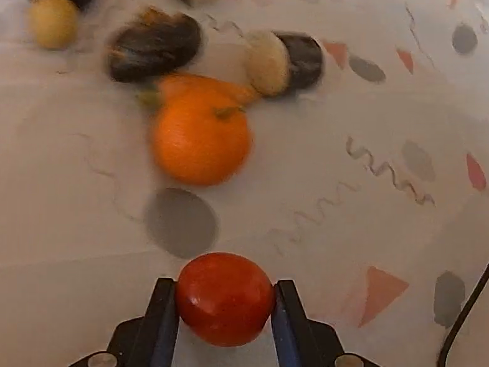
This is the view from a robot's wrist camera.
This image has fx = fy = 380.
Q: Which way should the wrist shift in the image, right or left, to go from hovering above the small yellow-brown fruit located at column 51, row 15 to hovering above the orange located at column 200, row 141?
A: right
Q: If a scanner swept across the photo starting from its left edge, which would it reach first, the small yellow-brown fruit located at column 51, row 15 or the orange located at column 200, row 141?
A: the small yellow-brown fruit
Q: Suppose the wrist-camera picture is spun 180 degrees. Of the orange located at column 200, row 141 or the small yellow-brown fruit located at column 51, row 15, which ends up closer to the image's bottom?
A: the small yellow-brown fruit
